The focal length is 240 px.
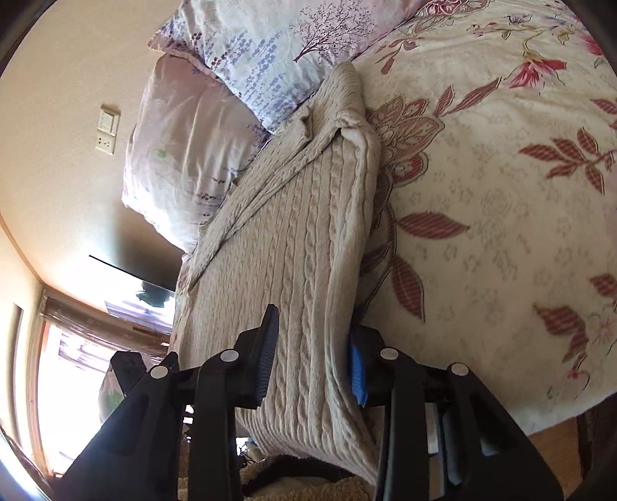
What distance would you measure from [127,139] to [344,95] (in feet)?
2.304

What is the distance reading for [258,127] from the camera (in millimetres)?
418

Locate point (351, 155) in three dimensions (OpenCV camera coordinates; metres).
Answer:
(0.033, -0.071, 0.166)

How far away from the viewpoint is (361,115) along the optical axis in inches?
6.78

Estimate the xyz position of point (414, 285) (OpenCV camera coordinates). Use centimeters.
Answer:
(5.0, 1.6, 10.3)

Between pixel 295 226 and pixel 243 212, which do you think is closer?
pixel 295 226

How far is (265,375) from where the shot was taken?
0.079 meters

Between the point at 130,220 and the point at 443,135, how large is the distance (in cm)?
110.5

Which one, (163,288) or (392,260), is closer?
(392,260)

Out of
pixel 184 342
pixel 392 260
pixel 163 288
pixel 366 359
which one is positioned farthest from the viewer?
pixel 163 288

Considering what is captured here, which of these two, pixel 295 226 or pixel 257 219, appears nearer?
pixel 295 226

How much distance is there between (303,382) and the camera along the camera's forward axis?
0.410 ft

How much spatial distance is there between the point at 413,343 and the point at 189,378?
9.3 cm

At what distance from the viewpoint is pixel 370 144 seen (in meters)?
0.143

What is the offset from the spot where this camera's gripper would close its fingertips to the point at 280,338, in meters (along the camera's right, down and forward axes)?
(-0.020, 0.025, 0.027)

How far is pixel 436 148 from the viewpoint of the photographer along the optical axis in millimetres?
113

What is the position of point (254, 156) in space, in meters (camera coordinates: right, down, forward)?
(-0.112, -0.197, 0.462)

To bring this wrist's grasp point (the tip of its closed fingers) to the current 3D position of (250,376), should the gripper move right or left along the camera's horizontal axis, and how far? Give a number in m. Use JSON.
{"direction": "left", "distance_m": 0.021}

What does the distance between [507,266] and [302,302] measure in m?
0.121

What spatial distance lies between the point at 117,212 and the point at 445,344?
1.135 meters

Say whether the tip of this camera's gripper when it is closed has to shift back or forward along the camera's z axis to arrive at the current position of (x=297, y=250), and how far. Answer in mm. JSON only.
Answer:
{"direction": "forward", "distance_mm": 51}

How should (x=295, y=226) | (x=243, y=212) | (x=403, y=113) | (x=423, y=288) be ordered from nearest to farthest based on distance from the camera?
(x=423, y=288) < (x=403, y=113) < (x=295, y=226) < (x=243, y=212)

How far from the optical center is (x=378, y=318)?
0.113m

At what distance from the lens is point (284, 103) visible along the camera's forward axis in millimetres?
342

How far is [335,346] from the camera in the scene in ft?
0.323

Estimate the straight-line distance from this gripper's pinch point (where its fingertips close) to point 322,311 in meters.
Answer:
0.009

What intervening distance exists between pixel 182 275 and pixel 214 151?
1.585 feet
